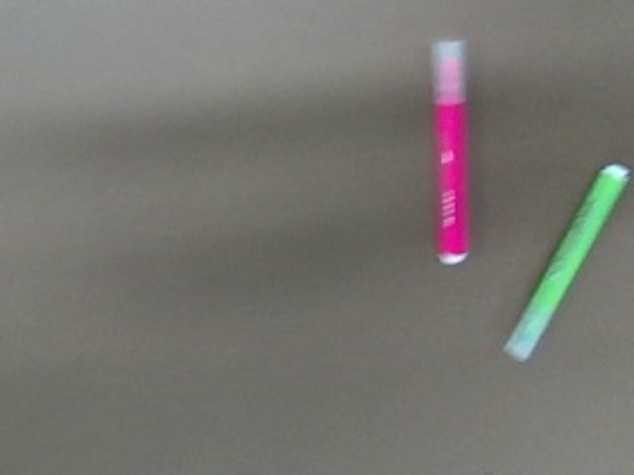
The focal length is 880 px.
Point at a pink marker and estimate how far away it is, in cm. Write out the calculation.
Pixel: (449, 68)
Opposite edges: (448, 41), (453, 263)
Size in the image = sqrt((453 - 448)**2 + (263 - 41)**2) = 222 px
Real size ~ 13.2 cm
Depth = focal length * real size / size in the image = 880 * 13.2 / 222 = 52.3 cm
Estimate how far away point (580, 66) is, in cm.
51.4
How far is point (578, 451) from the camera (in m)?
0.579
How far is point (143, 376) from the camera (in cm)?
52.8
